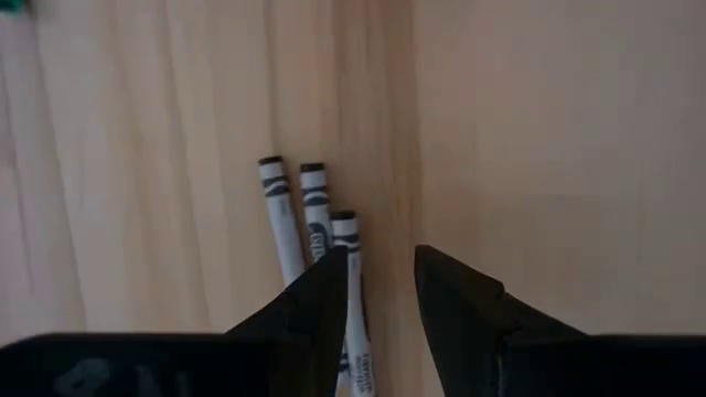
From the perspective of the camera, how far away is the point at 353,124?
0.122 m

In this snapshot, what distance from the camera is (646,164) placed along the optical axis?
11.0 cm

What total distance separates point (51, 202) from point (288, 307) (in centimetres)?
13.8

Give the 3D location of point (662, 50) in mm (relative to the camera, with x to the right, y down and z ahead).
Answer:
(92, -45, 106)

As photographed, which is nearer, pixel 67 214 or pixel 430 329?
pixel 430 329

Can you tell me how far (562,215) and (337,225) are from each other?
7.4cm

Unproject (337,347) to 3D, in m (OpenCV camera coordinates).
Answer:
(-0.004, 0.033, 0.082)

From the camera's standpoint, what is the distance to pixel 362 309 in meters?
0.124

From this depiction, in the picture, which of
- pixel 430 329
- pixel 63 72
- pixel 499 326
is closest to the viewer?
pixel 499 326

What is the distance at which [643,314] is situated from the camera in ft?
0.377

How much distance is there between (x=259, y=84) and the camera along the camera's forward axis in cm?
12.5

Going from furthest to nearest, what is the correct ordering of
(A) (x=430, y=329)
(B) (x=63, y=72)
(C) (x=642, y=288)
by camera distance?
(B) (x=63, y=72)
(C) (x=642, y=288)
(A) (x=430, y=329)

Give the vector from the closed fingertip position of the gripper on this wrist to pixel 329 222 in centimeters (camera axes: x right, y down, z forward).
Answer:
(-1.9, -1.2, 1.2)

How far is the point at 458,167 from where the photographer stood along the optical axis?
0.389 feet

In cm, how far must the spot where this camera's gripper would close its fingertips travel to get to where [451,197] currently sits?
3.2

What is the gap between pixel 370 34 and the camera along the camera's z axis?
11.8cm

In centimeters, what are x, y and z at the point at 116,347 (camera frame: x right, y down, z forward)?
(-2.3, 1.4, 3.4)

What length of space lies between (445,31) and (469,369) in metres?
0.099

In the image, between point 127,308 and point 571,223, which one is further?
point 127,308

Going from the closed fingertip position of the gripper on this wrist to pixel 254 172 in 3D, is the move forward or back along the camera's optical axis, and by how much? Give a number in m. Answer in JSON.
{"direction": "forward", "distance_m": 0.020}

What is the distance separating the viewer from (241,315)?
137 millimetres

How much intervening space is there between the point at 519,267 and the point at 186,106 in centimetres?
13.0

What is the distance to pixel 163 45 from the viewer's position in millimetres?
129

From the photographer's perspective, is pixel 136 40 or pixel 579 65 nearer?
pixel 579 65

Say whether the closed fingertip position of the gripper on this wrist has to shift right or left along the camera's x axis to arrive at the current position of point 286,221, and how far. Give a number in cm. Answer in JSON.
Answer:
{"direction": "left", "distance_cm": 3.4}

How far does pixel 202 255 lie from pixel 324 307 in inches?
3.34

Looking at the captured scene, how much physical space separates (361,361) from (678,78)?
13.4 centimetres
